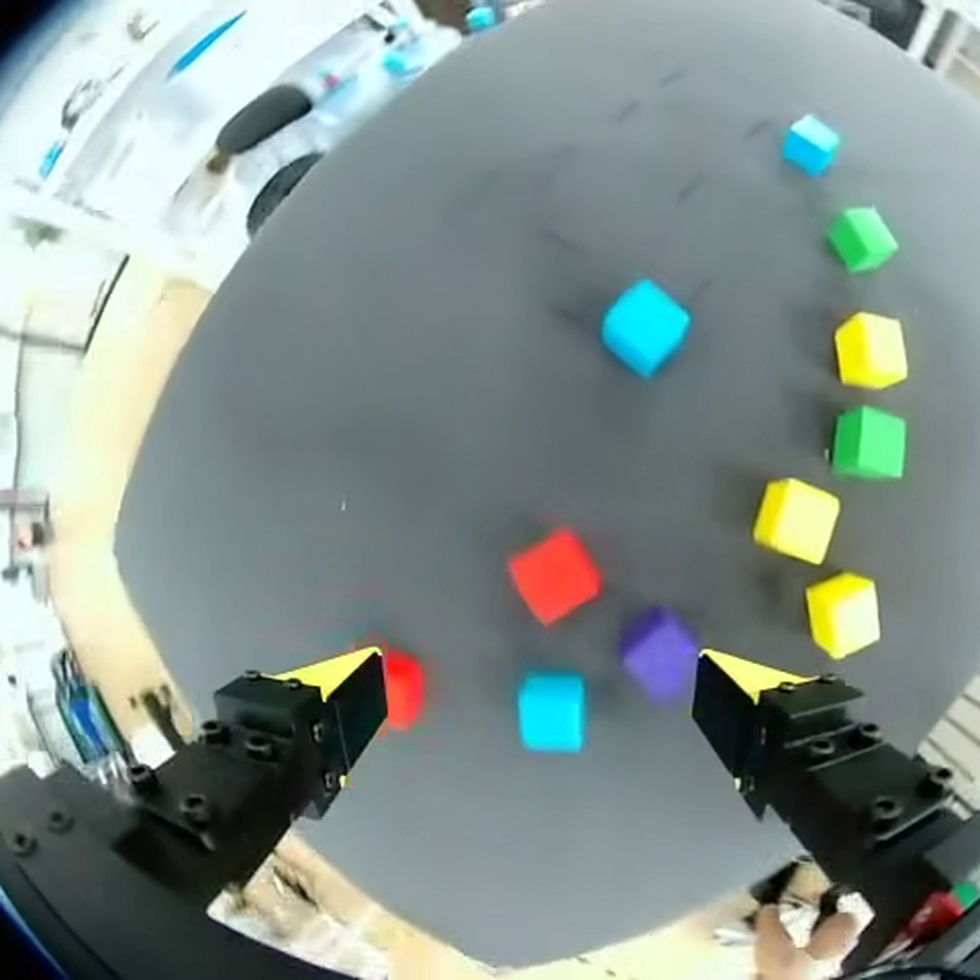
- Estimate the distance that separates the red cube located at x=556, y=578 and the blue cube located at x=552, y=709. Reply in plain English.
- Straight-line distance, the red cube located at x=556, y=578 to the blue cube located at x=552, y=709: 6.1 centimetres.
- Can you tell whether the red cube located at x=556, y=578 is broader than 5 centimetres?
- no
- How far away from the viewer does the purple cube located at x=658, y=652 sit? Reply in plain English.
- In this image, the depth of the purple cube located at x=658, y=652 is roughly 18.3 centimetres.
